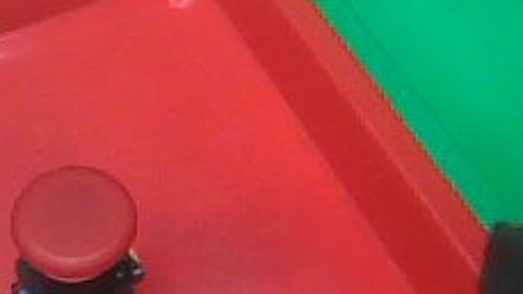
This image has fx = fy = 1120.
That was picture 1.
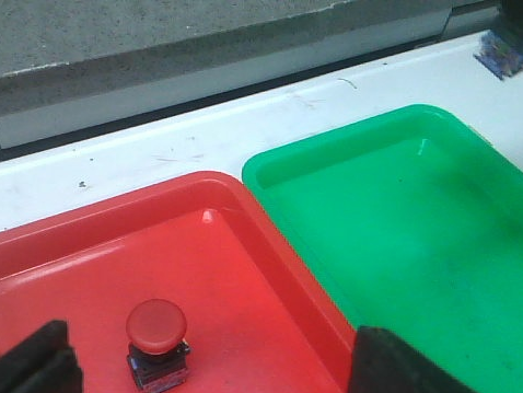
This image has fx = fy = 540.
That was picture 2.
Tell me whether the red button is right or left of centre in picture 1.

left

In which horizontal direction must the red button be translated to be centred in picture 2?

right

